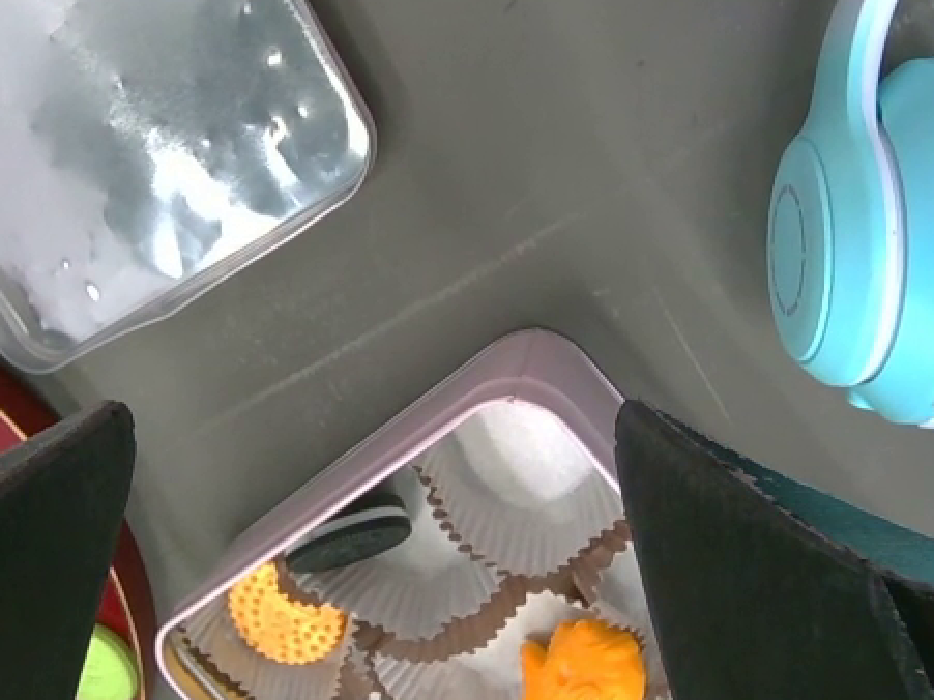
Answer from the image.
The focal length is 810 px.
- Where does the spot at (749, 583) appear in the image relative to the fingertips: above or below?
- below
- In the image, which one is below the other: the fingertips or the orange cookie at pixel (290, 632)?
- the orange cookie at pixel (290, 632)
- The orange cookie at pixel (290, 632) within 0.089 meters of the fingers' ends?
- no
